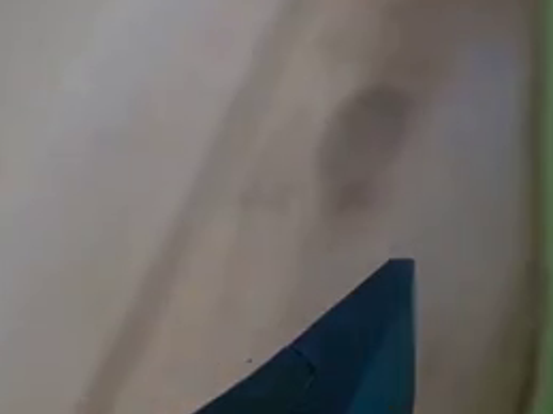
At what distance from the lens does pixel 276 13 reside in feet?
0.559

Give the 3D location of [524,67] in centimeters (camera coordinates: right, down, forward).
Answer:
(6.2, -3.5, 16.5)

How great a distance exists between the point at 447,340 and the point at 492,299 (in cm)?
1.4

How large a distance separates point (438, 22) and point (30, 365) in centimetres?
11.9

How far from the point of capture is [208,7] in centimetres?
17.1

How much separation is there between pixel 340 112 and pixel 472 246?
0.146 feet

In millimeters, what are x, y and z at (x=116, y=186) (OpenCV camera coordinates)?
(-33, -5, 162)

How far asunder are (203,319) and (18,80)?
0.068 meters

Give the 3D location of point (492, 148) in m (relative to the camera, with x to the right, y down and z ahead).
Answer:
(0.052, -0.014, 0.160)

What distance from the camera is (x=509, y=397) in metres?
0.147

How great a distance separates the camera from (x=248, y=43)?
169 mm

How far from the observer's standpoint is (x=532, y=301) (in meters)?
0.152

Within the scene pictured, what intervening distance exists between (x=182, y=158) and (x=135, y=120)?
1.4 cm

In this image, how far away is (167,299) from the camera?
15.6cm

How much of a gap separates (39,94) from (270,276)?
2.59 inches

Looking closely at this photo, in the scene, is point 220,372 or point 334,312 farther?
point 220,372

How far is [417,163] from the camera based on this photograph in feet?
0.526

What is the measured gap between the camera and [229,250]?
0.158 m

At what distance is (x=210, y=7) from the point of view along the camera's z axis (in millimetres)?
171

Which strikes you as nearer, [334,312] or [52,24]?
[334,312]

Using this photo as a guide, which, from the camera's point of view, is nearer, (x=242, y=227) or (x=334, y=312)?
(x=334, y=312)
